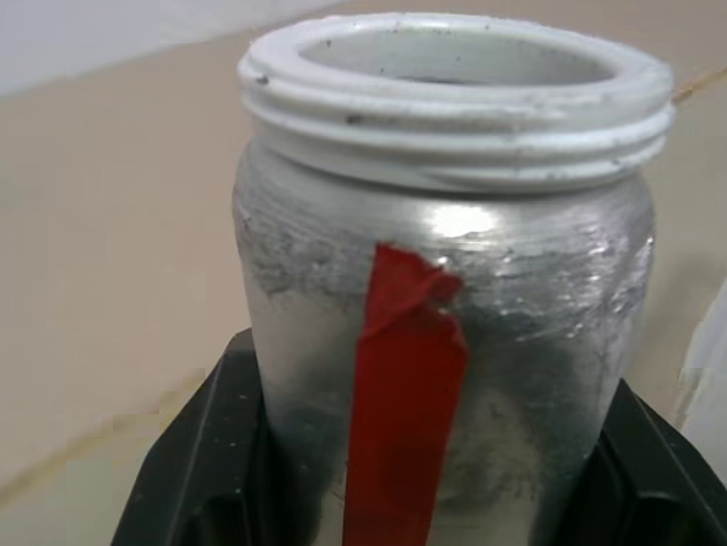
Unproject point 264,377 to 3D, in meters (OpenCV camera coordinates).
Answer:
(-0.011, 0.012, 0.064)

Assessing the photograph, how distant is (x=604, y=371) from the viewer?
6.0 cm

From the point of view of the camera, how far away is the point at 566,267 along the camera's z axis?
5.5 cm

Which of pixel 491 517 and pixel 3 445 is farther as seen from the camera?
pixel 3 445

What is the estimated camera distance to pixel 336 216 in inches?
2.15

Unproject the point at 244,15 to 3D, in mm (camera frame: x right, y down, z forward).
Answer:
(-107, -231, 517)

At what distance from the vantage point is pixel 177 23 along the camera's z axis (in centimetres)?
48.3

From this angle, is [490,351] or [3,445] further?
[3,445]

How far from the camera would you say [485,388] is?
5.5 cm

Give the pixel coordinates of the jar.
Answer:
(445,357)

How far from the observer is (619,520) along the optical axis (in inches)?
2.43

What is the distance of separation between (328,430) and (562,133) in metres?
0.037

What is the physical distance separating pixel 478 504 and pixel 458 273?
0.087ft

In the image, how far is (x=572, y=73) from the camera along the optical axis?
6.8 centimetres

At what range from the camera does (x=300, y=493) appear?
66 millimetres

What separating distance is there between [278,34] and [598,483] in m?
0.063

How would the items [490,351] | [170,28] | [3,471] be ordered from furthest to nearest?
[170,28], [3,471], [490,351]

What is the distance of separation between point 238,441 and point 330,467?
0.011 metres
